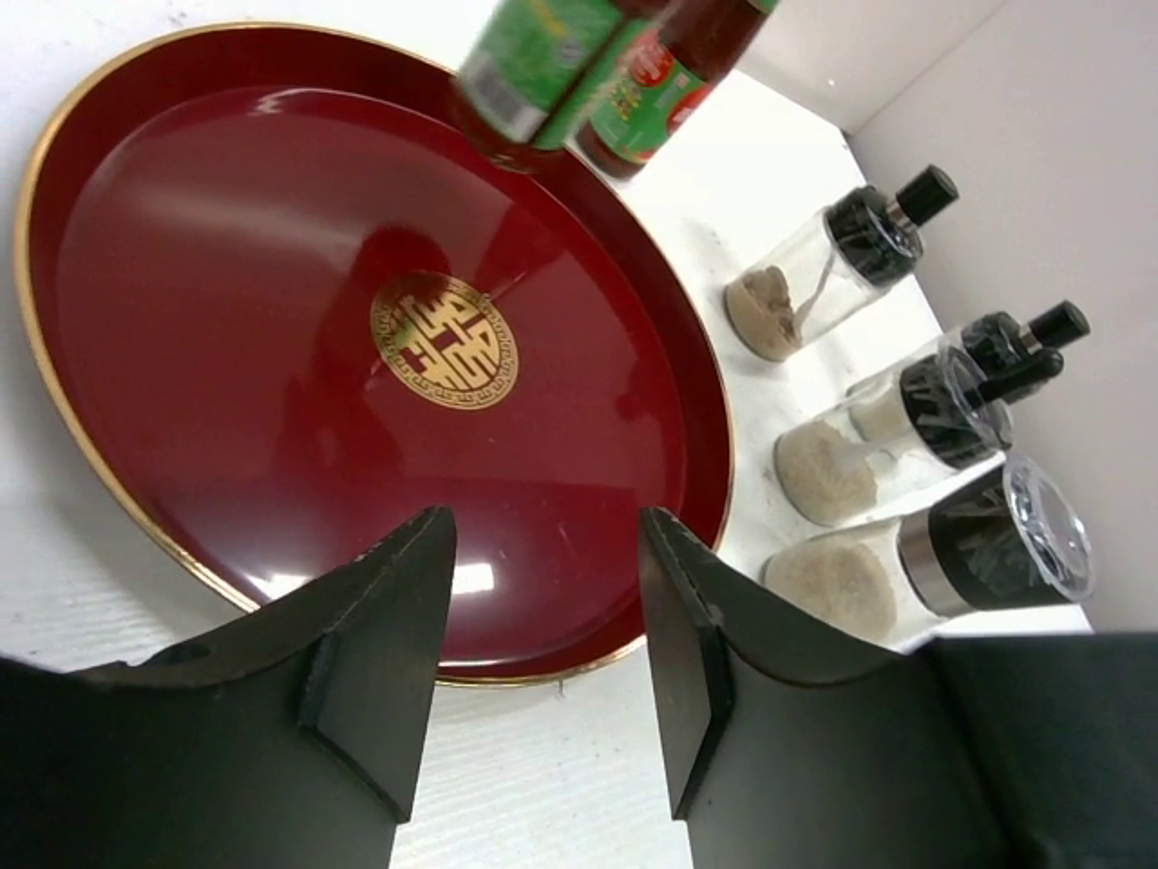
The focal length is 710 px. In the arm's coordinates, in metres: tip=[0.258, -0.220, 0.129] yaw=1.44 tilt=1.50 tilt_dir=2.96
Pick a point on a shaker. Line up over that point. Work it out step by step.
Shaker: at (845, 257)
Spot straight below the gripper: (345, 659)
Offset right in the picture ≈ 0.215 m
Offset up in the picture ≈ 0.244 m
Picture right, in the arm's axes = (cos(yaw), sin(yaw)) = (cos(1.44), sin(1.44)) = (0.130, 0.991)
Picture up, in the arm's axes = (-sin(yaw), cos(yaw)) = (-0.991, 0.130)
Move = offset right × picture right + offset up × picture up = 0.215 × (0.130, 0.991) + 0.244 × (-0.991, 0.130) = (-0.214, 0.245) m
Target = tip + move = (0.258, -0.220) + (-0.214, 0.245) = (0.044, 0.025) m
Distance to move = √((-0.214)² + 0.245²) = 0.325 m
Lined up before the move (within 0.02 m)? 0.325 ≥ 0.02, so no
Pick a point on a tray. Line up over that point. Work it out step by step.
Tray: at (312, 324)
Spot straight below the gripper: (345, 659)
Offset right in the picture ≈ -0.038 m
Offset up in the picture ≈ 0.121 m
Picture right, in the arm's axes = (cos(yaw), sin(yaw)) = (cos(1.44), sin(1.44)) = (0.130, 0.991)
Picture up, in the arm's axes = (-sin(yaw), cos(yaw)) = (-0.991, 0.130)
Move = offset right × picture right + offset up × picture up = -0.038 × (0.130, 0.991) + 0.121 × (-0.991, 0.130) = (-0.125, -0.022) m
Target = tip + move = (0.258, -0.220) + (-0.125, -0.022) = (0.133, -0.242) m
Distance to move = √((-0.125)² + (-0.022)²) = 0.127 m
Lined up before the move (within 0.02 m)? 0.127 ≥ 0.02, so no
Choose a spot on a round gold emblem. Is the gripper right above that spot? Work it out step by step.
Round gold emblem: at (444, 339)
Spot straight below the gripper: (345, 659)
Offset right in the picture ≈ 0.016 m
Offset up in the picture ≈ 0.141 m
Picture right, in the arm's axes = (cos(yaw), sin(yaw)) = (cos(1.44), sin(1.44)) = (0.130, 0.991)
Picture up, in the arm's axes = (-sin(yaw), cos(yaw)) = (-0.991, 0.130)
Move = offset right × picture right + offset up × picture up = 0.016 × (0.130, 0.991) + 0.141 × (-0.991, 0.130) = (-0.138, 0.034) m
Target = tip + move = (0.258, -0.220) + (-0.138, 0.034) = (0.120, -0.186) m
Distance to move = √((-0.138)² + 0.034²) = 0.142 m
Lined up (within 0.02 m)? 0.142 ≥ 0.02, so no
